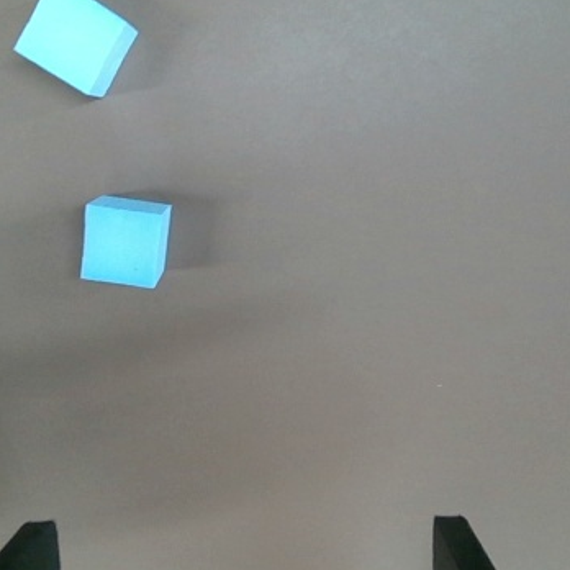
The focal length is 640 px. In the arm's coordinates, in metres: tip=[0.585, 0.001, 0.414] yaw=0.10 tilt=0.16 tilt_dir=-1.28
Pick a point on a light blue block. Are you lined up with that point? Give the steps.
Light blue block: at (79, 41)
Spot straight below the gripper: (257, 240)
Offset right in the image ≈ -0.126 m
Offset up in the image ≈ 0.159 m
Image right, in the arm's axes = (cos(yaw), sin(yaw)) = (cos(0.10), sin(0.10)) = (0.995, 0.100)
Image up, in the arm's axes = (-sin(yaw), cos(yaw)) = (-0.100, 0.995)
Move = offset right · image right + offset up · image up = -0.126 · (0.995, 0.100) + 0.159 · (-0.100, 0.995) = (-0.141, 0.146) m
New position = tip + move = (0.585, 0.001) + (-0.141, 0.146) = (0.444, 0.147) m
Distance to move = √((-0.141)² + 0.146²) = 0.203 m
Lined up (within 0.02 m)? 0.203 ≥ 0.02, so no
